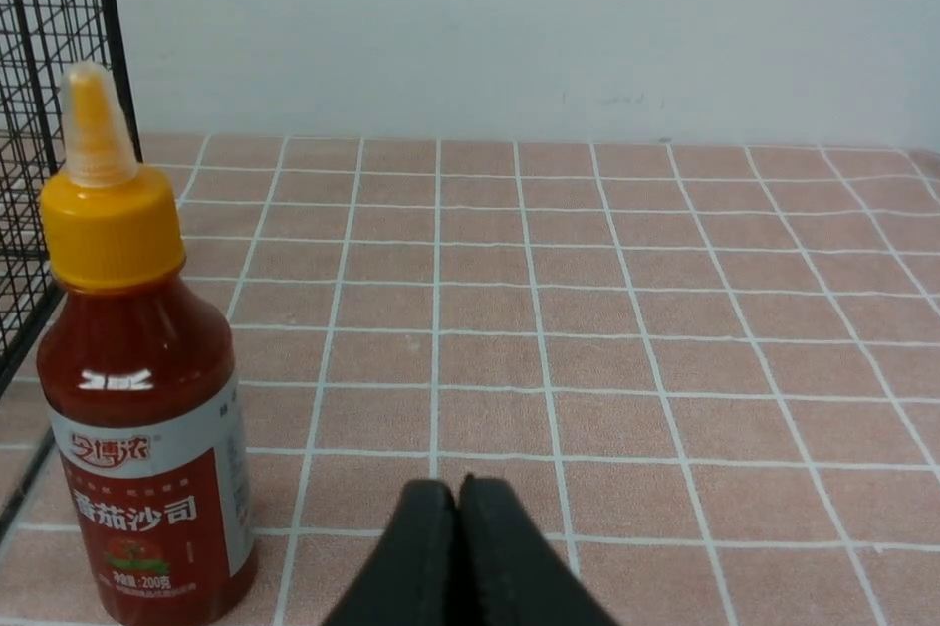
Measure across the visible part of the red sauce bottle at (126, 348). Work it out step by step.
True size ≈ 4.9 cm
Edge pixels: (39, 372), (228, 322)
Size in pixels = √((228 - 39)² + (372 - 322)²) = 196 px
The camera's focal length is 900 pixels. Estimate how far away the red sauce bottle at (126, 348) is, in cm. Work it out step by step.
Depth = focal length · true size / size in pixels = 900 · 4.9 / 196 = 22.5 cm
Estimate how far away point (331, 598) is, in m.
0.294
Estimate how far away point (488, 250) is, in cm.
48.0
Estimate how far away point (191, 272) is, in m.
0.458
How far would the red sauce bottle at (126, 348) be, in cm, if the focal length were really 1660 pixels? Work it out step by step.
Depth = focal length · true size / size in pixels = 1660 · 4.9 / 196 = 41.5 cm
